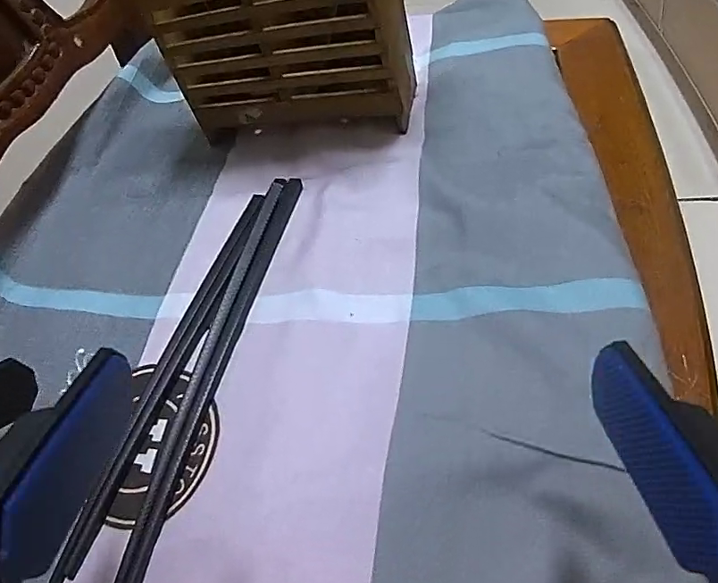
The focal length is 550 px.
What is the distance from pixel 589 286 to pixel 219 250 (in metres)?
0.187

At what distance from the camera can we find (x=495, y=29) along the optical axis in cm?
34.1

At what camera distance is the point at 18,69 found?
0.986 ft

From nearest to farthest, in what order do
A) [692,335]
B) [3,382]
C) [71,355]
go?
[3,382] < [692,335] < [71,355]

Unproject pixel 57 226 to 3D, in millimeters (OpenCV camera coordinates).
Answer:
(-207, -37, 336)

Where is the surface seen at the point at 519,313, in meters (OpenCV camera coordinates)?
(0.063, 0.010, 0.211)

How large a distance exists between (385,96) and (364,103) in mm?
14

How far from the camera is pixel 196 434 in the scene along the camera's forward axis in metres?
0.220

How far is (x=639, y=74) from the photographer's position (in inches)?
37.93

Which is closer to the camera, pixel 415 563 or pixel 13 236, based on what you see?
pixel 415 563

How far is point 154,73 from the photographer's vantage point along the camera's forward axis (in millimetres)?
416

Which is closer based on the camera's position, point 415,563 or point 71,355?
point 415,563

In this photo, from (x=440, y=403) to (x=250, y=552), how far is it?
88 millimetres

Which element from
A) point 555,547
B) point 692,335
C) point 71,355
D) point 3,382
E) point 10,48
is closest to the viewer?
point 3,382

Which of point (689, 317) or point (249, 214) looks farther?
point (249, 214)

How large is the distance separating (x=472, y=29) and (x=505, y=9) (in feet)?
0.116

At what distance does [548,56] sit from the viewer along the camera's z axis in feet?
1.019

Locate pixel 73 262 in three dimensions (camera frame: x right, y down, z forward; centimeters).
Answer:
(-17.8, -1.2, 31.1)

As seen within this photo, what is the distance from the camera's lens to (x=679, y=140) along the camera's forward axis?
0.834 metres

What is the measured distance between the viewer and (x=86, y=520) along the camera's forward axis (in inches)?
7.83

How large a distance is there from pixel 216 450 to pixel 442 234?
138 millimetres

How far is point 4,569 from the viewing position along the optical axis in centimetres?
5.9

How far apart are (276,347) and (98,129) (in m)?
0.262
